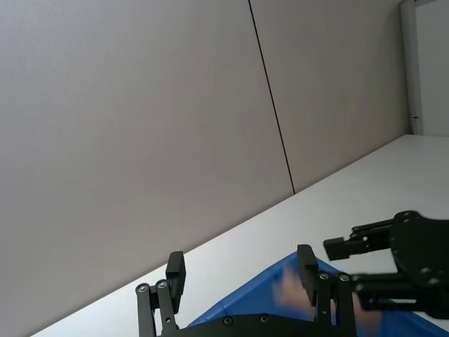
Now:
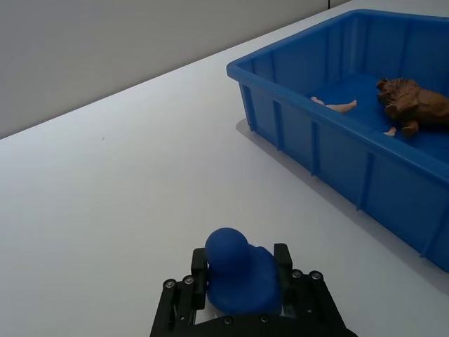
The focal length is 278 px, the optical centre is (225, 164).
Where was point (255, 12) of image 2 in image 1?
[225, 211]
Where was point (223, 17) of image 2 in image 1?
[197, 221]
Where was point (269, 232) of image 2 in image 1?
out of view
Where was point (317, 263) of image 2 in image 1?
out of view
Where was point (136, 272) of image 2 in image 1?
out of view
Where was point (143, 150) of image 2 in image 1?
out of view
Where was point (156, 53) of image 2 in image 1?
[136, 262]
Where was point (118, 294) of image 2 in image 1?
out of view
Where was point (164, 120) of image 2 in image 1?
out of view
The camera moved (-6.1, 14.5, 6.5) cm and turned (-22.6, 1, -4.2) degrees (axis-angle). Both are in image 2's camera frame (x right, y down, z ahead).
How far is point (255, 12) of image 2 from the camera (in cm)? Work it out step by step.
Same point in image 1: (225, 211)
Lens distortion: small
With the camera's turn undone = (225, 211) rotated by (22.6, -1, 4.2) degrees = (221, 100)
Disparity in y = 100 - 12 = 88 px
Pixels from centre = 100 - 164 = -64 px
Depth = (focal length * move down - pixels from centre * move ahead) / disparity = (278 * 14.5 - (-64) * 6.5) / 88 = (4031 - (-416)) / 88 = 4447 / 88 = 50.5 cm
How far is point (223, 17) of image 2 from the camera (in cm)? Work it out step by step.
Same point in image 1: (197, 221)
Lens distortion: small
With the camera's turn undone = (197, 221) rotated by (22.6, -1, 4.2) degrees = (192, 108)
Disparity in y = 108 - 17 = 91 px
Pixels from centre = 108 - 164 = -56 px
Depth = (focal length * move down - pixels from centre * move ahead) / disparity = (278 * 14.5 - (-56) * 6.5) / 91 = (4031 - (-364)) / 91 = 4395 / 91 = 48.3 cm
